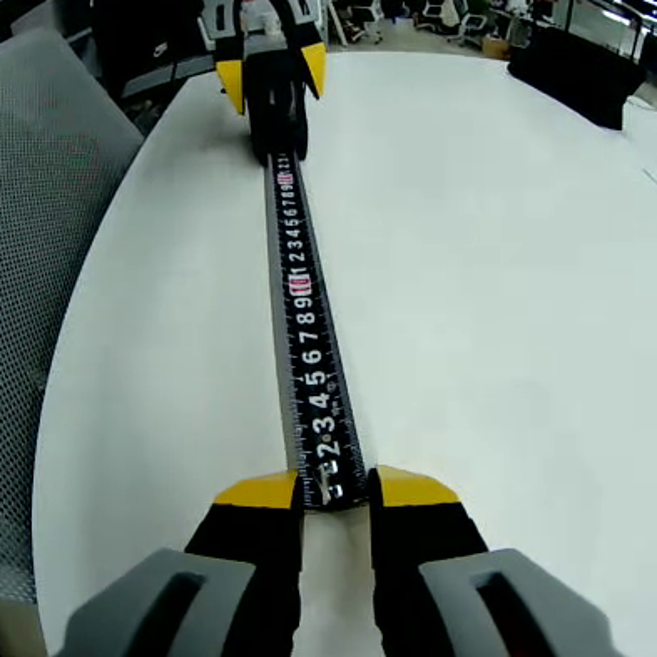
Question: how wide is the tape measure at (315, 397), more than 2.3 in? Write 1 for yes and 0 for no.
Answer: 0

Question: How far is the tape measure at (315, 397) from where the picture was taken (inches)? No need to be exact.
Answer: around 5 in

